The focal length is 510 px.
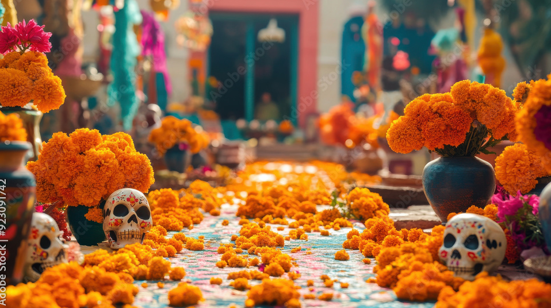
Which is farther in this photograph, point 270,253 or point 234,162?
point 234,162

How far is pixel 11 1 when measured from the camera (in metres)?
4.66

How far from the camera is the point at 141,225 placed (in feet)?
11.7

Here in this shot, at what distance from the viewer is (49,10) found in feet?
26.2

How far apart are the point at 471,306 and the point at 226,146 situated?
8854mm

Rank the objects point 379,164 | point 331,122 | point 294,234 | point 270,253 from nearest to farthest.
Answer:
point 270,253, point 294,234, point 379,164, point 331,122

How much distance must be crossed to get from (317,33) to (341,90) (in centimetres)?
229

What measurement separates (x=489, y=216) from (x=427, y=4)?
1427cm

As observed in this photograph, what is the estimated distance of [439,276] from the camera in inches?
108

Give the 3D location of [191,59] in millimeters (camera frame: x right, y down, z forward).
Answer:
(-2846, -3219, 17487)

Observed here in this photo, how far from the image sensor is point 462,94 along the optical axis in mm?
3690

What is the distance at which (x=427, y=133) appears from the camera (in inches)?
143

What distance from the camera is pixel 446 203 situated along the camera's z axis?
3.78 metres

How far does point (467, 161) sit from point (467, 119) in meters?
0.34

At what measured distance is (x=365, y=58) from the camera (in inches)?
638

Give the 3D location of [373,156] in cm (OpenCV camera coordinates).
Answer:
(186, 5, 975)

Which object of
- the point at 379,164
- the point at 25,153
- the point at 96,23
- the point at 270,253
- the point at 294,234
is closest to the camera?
the point at 25,153

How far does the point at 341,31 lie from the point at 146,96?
8280 mm

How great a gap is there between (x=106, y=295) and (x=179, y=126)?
5044mm

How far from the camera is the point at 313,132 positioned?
1715 centimetres

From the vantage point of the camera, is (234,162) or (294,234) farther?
(234,162)

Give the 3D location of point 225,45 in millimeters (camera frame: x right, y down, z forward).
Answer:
(-1892, -4099, 19328)

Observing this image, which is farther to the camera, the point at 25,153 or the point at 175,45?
the point at 175,45
